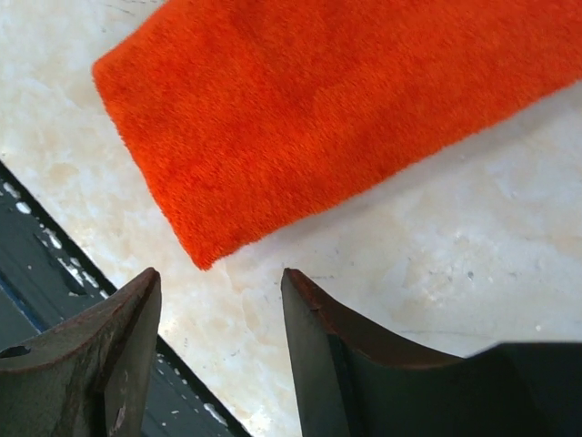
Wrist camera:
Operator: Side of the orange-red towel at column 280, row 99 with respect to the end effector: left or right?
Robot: Right!
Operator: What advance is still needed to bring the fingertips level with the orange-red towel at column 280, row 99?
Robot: Approx. 8.3 centimetres.
